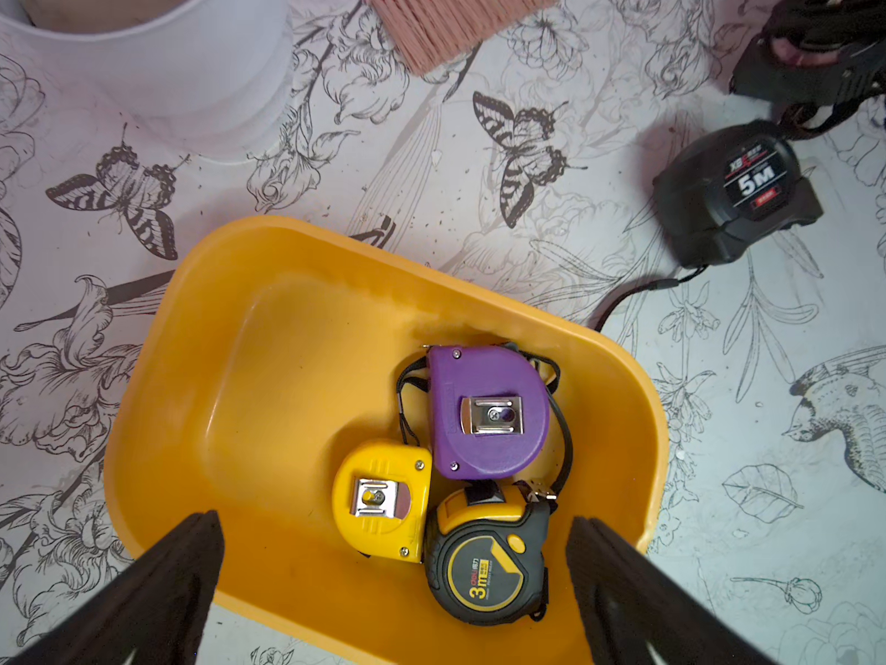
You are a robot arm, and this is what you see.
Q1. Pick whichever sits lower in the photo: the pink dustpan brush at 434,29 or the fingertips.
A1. The fingertips

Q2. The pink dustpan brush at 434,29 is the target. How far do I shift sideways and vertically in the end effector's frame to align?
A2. 0.9 in right and 5.5 in up

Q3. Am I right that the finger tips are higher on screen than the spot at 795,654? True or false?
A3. True

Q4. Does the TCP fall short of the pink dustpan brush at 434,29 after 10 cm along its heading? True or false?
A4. True

